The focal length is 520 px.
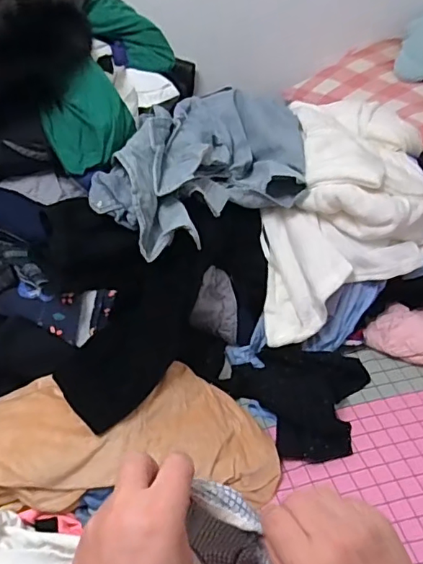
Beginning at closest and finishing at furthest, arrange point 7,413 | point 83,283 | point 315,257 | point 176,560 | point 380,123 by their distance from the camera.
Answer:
point 176,560
point 7,413
point 83,283
point 315,257
point 380,123

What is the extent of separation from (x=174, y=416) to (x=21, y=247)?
0.37 metres

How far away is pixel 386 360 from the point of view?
3.255 feet

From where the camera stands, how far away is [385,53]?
5.057 feet

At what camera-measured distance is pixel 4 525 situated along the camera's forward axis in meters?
0.71

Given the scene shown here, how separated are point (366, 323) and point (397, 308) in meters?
0.07

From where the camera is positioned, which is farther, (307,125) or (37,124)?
(307,125)

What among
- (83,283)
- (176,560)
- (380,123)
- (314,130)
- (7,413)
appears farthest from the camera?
(380,123)

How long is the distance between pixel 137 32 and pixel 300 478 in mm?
917

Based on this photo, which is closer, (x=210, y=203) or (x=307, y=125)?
(x=210, y=203)

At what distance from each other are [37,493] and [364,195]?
2.357 ft

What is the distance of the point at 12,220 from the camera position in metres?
0.89

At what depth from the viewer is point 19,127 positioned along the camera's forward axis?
86.0 centimetres

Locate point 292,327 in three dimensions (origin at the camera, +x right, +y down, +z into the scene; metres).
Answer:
(0.152, 0.086, 0.959)

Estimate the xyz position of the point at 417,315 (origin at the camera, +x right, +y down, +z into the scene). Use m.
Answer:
(0.406, 0.066, 0.994)

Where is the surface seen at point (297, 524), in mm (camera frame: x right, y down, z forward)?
(60, 169, 350)

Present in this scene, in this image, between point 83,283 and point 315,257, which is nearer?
point 83,283

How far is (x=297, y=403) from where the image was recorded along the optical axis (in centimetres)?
84.6

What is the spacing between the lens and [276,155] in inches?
39.21

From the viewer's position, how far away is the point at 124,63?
3.601 ft

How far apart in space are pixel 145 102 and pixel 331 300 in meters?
0.54

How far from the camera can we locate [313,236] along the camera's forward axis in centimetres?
95.1

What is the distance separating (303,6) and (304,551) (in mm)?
1727
